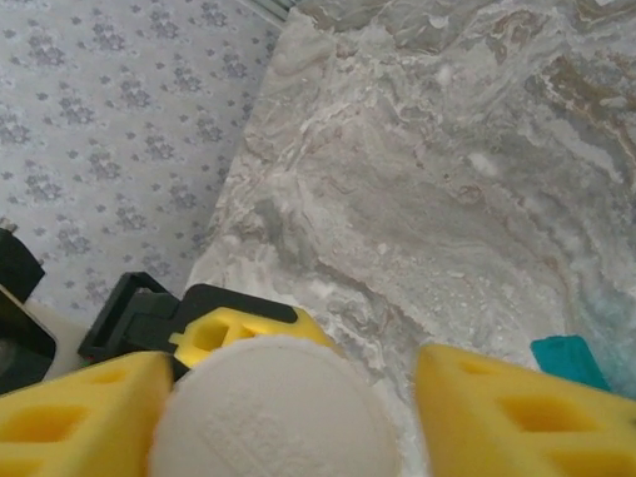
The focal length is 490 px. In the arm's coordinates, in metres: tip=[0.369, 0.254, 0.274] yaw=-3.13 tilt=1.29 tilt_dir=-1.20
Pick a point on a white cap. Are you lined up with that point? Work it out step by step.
White cap: at (276, 412)
Spot straight below the gripper: (292, 372)
Gap right in the image ≈ 0.005 m (measured in the arm's xy plane; from this camera angle, the point appears left of the landing spot)
Gap up in the image ≈ -0.009 m
Image right, in the arm's axes = (cos(yaw), sin(yaw)) = (cos(-3.13), sin(-3.13)) = (-1.000, -0.012)
Image up, in the arm's axes = (-sin(yaw), cos(yaw)) = (0.012, -1.000)
Move = gap right * image right + gap up * image up = 0.005 * (-1.000, -0.012) + (-0.009) * (0.012, -1.000) = (-0.005, 0.009) m
New position = tip + move = (0.369, 0.254) + (-0.005, 0.009) = (0.364, 0.263) m
Length of the move = sqrt((-0.005)^2 + 0.009^2) = 0.010 m
Lined up (within 0.02 m)? 0.010 < 0.02, so yes
